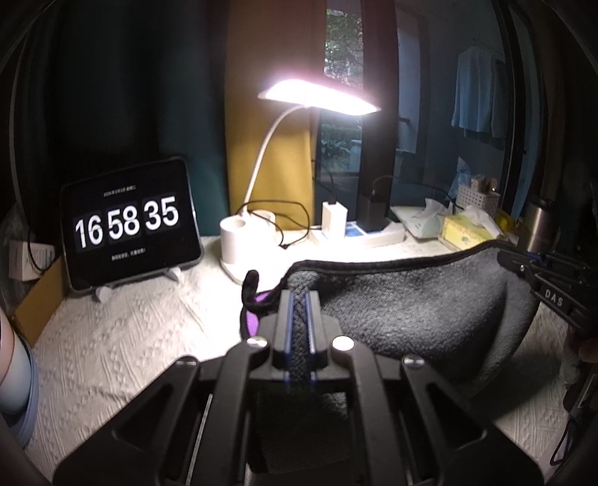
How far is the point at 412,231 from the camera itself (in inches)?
16.96

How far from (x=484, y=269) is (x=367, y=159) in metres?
0.445

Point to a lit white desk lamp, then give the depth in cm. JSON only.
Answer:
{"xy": [318, 97], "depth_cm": 18.3}

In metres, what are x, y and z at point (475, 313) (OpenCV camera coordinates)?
(0.134, 0.053, 0.126)

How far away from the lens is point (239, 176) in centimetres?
36.2

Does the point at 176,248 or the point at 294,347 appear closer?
the point at 294,347

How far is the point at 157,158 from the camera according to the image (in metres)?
0.321

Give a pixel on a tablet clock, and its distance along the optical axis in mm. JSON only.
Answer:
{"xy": [129, 224], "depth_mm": 288}

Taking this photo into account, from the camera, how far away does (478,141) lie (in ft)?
4.341

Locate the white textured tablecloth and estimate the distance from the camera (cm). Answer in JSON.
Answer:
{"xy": [123, 336], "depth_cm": 20.4}

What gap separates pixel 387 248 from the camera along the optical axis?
41.2 centimetres

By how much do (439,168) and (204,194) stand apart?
223.5 cm

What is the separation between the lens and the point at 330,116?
191.4cm

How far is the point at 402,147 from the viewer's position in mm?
2116

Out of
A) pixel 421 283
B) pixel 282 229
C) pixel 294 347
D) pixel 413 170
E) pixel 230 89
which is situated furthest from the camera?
pixel 413 170

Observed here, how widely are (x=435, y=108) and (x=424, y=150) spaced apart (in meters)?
0.464

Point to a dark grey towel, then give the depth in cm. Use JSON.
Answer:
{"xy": [422, 299], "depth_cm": 13.5}

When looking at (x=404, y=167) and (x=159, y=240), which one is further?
(x=404, y=167)

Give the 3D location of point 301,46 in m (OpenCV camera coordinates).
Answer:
(0.006, -0.299, 0.257)

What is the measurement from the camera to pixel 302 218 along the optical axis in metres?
0.423

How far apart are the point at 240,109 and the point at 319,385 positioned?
14.03 inches
